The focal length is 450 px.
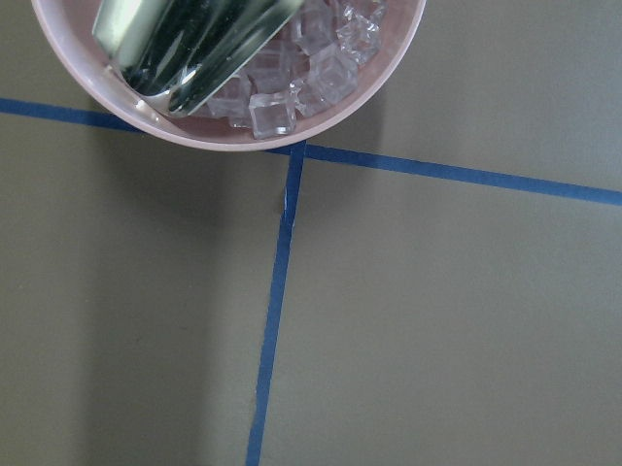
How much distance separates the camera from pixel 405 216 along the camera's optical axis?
1.082 feet

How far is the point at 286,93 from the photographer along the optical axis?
0.906 ft

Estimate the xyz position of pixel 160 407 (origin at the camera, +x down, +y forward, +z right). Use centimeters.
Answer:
(12.9, 32.8, -11.1)

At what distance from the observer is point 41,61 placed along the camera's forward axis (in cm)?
31.1

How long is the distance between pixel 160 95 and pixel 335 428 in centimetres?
26.1

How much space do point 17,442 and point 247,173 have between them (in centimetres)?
25.7

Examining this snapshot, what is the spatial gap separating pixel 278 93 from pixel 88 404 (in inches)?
10.17

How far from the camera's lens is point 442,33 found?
0.326m

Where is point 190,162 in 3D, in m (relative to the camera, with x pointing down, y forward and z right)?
(-0.049, 0.320, -0.087)

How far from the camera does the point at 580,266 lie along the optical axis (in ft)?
1.116

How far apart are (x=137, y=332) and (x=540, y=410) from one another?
0.309 meters

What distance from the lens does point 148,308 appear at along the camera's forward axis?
0.324 m

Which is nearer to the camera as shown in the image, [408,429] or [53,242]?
[53,242]

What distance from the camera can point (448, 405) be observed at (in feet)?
1.116

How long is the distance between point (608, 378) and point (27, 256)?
44.2 cm

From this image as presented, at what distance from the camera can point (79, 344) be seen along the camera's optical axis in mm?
322

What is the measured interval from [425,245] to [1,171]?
0.306m

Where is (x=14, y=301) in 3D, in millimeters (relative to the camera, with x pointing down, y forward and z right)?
(50, 318, -212)

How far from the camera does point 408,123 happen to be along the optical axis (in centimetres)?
32.7
